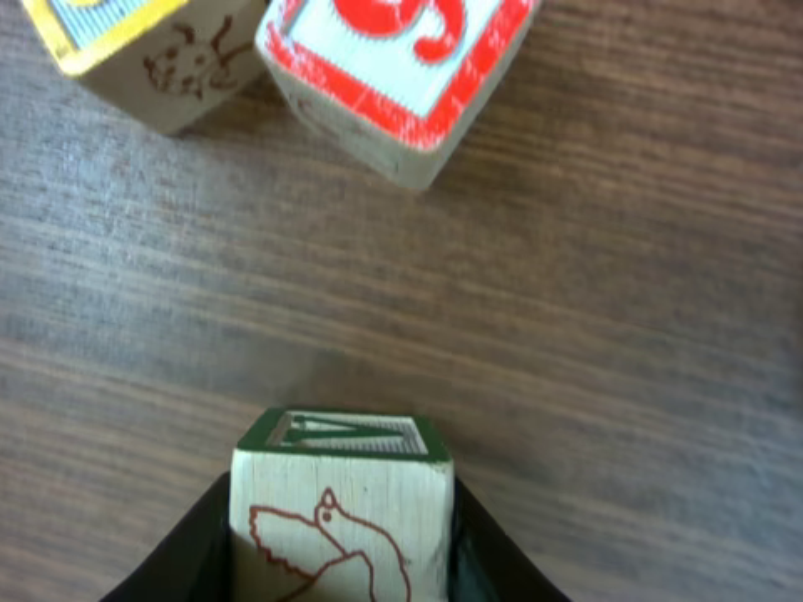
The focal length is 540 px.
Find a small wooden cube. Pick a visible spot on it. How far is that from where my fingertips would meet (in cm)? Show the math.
Where the fingertips would meet: pixel (338, 499), depth ≈ 9.5 cm
Small wooden cube: pixel (342, 475), depth ≈ 7.3 cm
Forward = object depth - fingertip depth = 7.3 - 9.5 = -2.2 cm
Right of the fingertips ≈ 0.1 cm
Down from the fingertips ≈ -1.1 cm
Distance = √(forward² + right² + down²) = √((-2.2)² + 0.1² + (-1.1)²) = 2.5 cm
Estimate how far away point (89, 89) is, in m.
0.081
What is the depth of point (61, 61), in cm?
7.6
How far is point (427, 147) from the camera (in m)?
0.071
